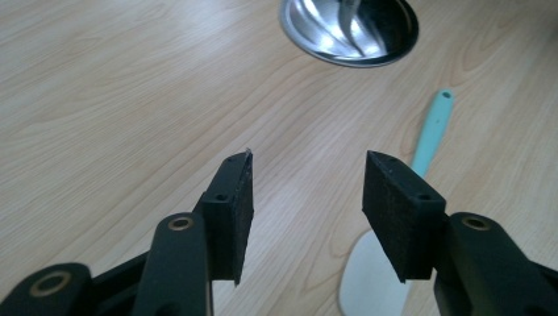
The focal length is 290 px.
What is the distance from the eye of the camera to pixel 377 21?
29.4 cm

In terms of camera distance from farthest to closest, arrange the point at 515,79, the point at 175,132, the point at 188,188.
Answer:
the point at 515,79 → the point at 175,132 → the point at 188,188

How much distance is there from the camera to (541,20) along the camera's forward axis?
1.044 ft

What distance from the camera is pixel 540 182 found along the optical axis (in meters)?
0.222

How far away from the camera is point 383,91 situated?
0.845ft

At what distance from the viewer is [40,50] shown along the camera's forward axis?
0.259 metres

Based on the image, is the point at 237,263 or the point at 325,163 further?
the point at 325,163

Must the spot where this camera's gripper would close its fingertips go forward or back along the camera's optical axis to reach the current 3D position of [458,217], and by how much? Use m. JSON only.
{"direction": "back", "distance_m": 0.045}

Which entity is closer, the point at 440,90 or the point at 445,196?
the point at 445,196

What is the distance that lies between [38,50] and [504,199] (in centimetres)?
41.3

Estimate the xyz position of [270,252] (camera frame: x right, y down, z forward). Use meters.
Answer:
(-0.006, 0.062, 0.187)

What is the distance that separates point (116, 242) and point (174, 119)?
0.332 ft

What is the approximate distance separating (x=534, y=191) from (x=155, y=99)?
1.019ft

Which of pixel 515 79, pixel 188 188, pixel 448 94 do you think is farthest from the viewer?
pixel 515 79

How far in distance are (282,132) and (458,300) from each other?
18.1 cm

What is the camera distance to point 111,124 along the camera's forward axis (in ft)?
0.744

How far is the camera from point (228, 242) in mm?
75

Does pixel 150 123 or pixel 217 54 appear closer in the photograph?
pixel 150 123

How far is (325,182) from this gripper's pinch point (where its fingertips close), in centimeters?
10.2

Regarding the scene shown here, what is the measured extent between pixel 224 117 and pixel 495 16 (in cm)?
32.5

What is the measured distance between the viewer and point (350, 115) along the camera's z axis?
0.243m

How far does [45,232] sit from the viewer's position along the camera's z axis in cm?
18.6

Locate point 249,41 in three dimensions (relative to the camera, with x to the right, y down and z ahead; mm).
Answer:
(-29, -114, 278)

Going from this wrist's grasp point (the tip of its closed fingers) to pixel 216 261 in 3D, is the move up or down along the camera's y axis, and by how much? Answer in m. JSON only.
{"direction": "down", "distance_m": 0.020}

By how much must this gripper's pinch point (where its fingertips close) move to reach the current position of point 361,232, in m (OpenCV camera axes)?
(0.047, 0.044, 0.082)

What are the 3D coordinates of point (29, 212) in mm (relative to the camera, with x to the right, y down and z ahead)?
(-169, 37, 192)

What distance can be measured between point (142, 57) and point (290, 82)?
0.453 feet
